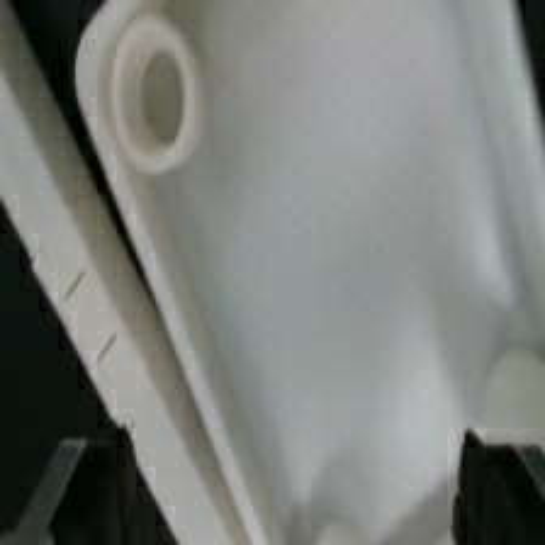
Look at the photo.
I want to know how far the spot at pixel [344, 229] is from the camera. 7 inches.
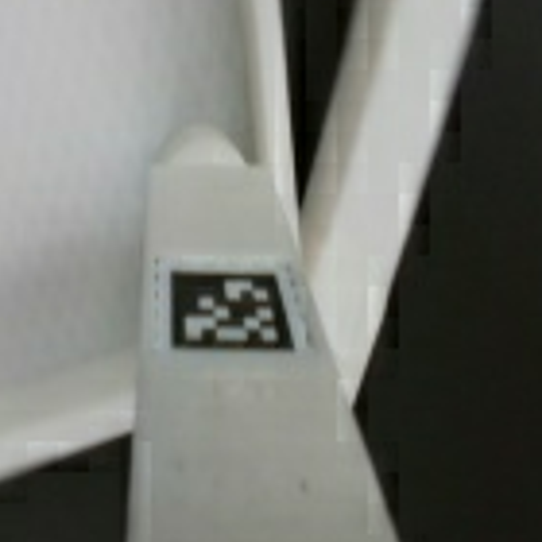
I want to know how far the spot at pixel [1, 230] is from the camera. 7 inches.
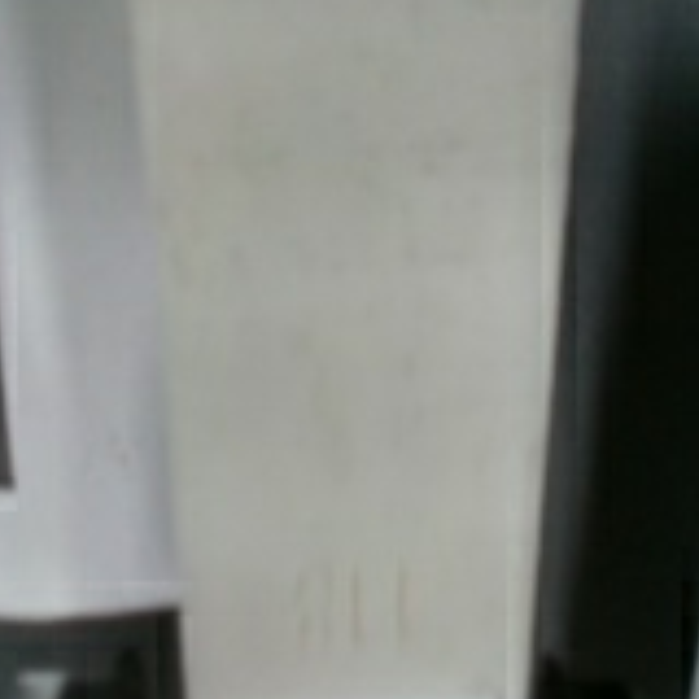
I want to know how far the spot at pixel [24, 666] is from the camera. 4 inches.
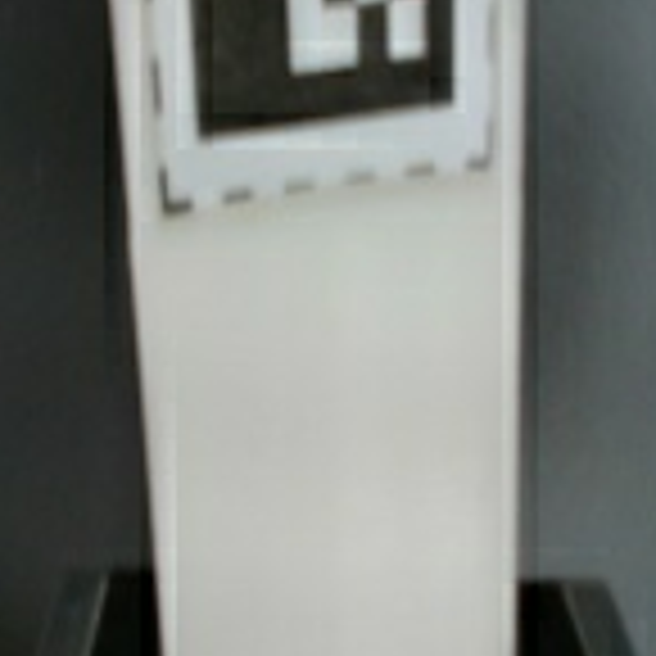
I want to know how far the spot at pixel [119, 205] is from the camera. 4 inches.
